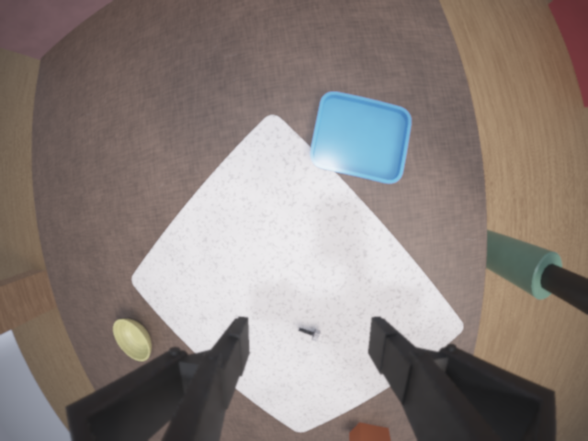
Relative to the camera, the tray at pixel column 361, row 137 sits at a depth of thirty-three centimetres.
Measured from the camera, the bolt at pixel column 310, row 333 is thirty-seven centimetres away.
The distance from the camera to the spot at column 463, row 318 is thirty-five centimetres.
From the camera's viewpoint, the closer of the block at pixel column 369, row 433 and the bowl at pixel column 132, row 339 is the block.
